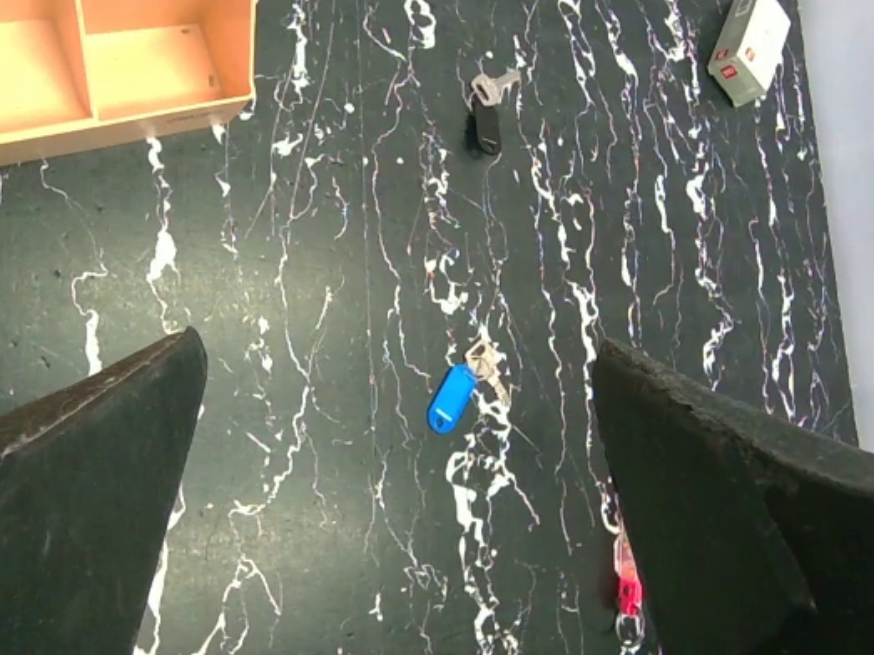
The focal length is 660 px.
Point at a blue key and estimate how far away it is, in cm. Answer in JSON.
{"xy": [453, 395], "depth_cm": 43.7}
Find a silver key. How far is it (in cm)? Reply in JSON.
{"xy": [490, 87], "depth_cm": 49.5}
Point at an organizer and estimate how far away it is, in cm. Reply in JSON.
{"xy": [37, 45], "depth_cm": 31.4}
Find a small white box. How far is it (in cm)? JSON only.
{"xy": [746, 57], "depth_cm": 62.7}
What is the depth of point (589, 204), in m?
0.536
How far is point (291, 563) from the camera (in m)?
0.370
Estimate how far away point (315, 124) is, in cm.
41.7
